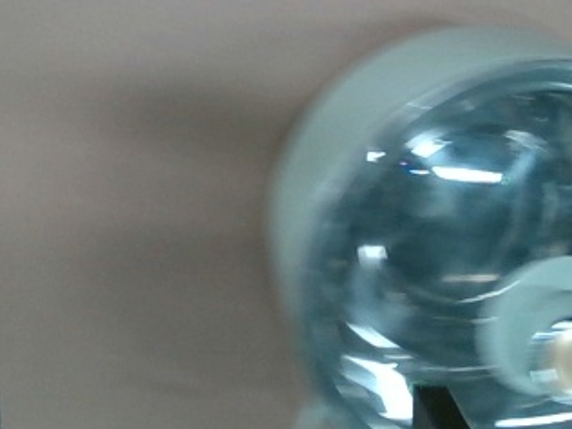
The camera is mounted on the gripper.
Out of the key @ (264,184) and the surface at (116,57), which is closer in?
Not in frame.
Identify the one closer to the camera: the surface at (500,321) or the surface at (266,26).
The surface at (500,321).
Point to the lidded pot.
(529,274)
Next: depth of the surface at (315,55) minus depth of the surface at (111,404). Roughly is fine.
Roughly -85 millimeters.
